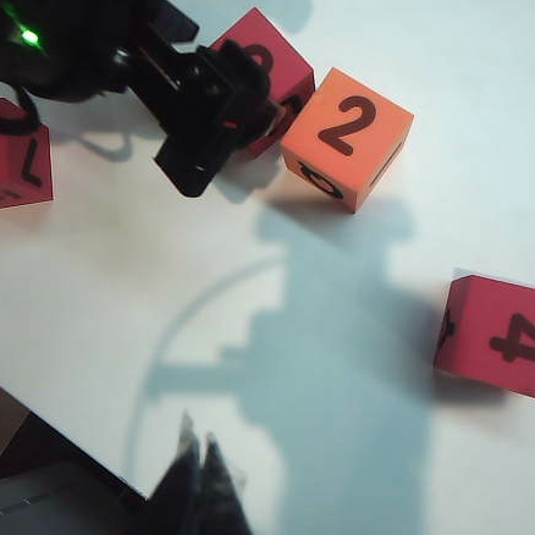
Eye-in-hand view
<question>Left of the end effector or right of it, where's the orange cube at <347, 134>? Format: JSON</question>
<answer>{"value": "right"}</answer>
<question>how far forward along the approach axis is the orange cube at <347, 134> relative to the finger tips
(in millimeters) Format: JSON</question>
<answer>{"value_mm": 215}</answer>
